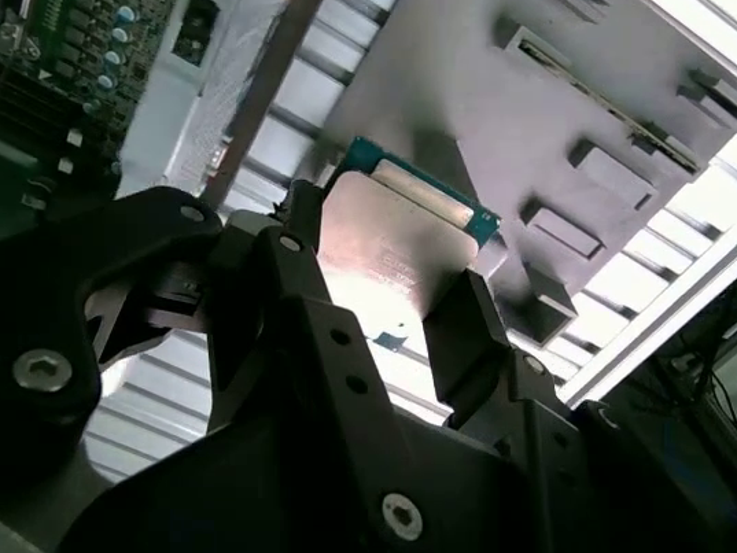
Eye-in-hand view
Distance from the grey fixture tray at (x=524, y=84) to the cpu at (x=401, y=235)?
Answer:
0.224m
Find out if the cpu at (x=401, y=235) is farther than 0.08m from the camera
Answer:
yes
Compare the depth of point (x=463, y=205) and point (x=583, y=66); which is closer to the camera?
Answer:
point (x=463, y=205)
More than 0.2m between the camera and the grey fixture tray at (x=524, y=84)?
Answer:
yes
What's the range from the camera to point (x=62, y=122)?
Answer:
0.325m
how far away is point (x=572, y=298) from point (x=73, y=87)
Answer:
0.367m
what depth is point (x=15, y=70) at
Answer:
0.310m
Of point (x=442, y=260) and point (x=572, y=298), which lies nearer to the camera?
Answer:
point (x=442, y=260)
